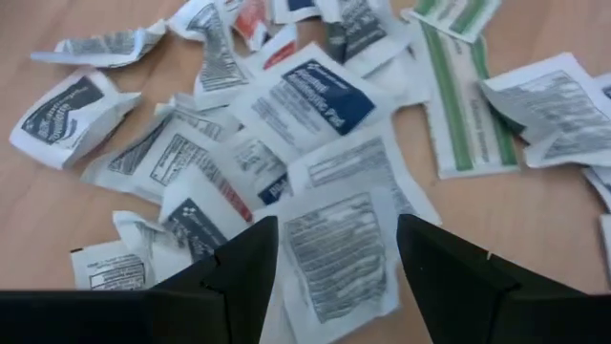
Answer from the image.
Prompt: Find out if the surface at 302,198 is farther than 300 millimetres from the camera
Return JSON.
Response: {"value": false}

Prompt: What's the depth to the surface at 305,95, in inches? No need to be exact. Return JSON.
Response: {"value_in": 5}

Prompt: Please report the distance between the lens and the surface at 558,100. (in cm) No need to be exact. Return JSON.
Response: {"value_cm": 13}

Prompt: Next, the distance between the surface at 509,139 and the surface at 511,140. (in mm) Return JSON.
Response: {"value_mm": 1}

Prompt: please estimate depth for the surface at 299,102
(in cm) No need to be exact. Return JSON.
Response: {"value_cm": 13}

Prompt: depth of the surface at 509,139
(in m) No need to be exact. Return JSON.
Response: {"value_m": 0.13}

